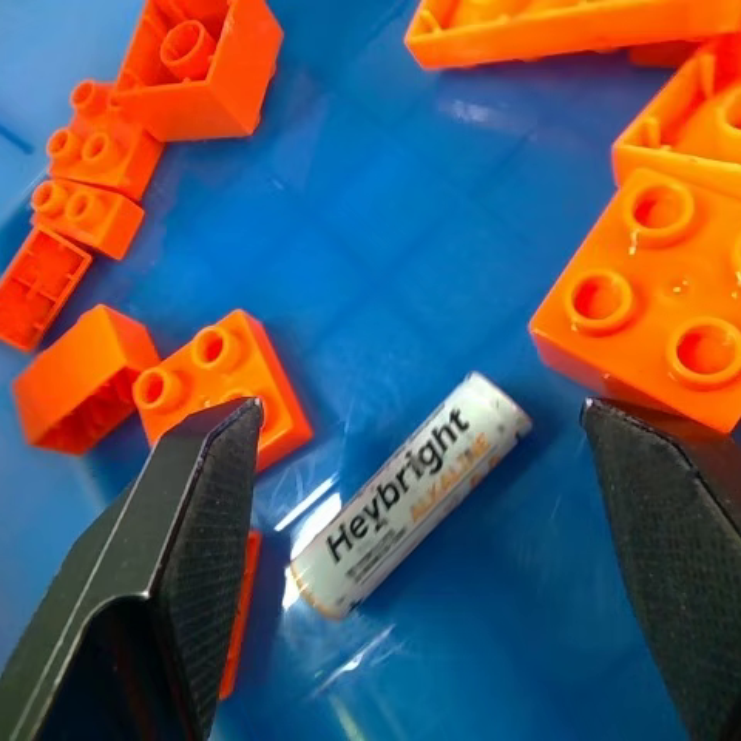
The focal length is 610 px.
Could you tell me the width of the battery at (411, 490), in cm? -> 1.4
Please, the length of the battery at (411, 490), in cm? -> 5.0
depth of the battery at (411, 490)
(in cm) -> 10.5
